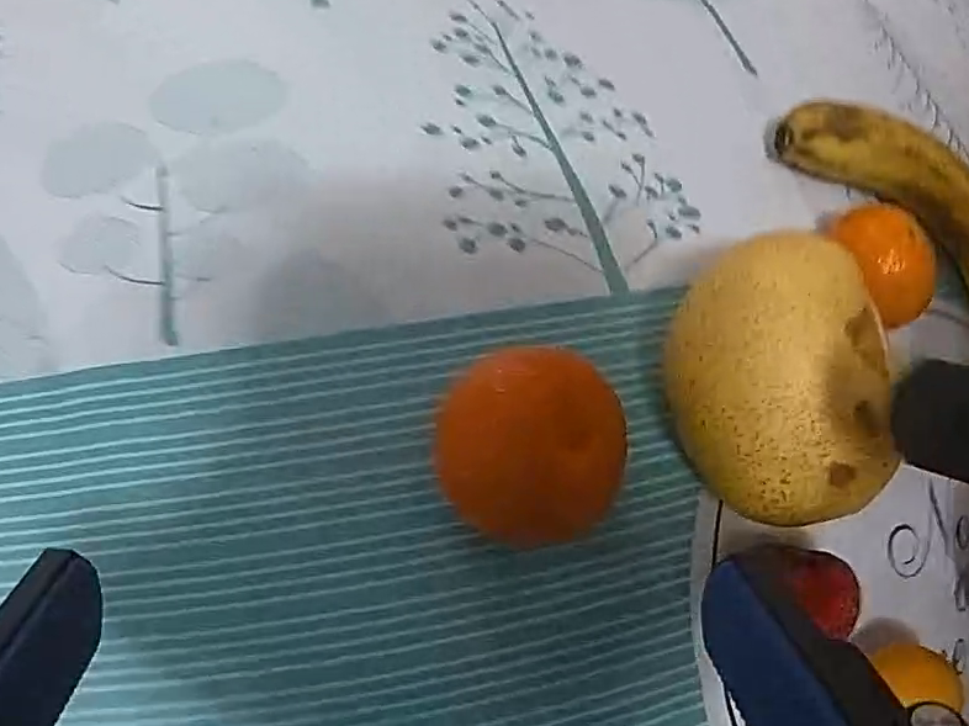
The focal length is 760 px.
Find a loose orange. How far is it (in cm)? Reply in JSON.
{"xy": [530, 445], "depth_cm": 15.4}
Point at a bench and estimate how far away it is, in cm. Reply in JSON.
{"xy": [152, 130], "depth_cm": 22.8}
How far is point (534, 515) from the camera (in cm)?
15.7
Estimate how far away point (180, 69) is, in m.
0.240
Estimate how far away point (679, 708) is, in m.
0.166
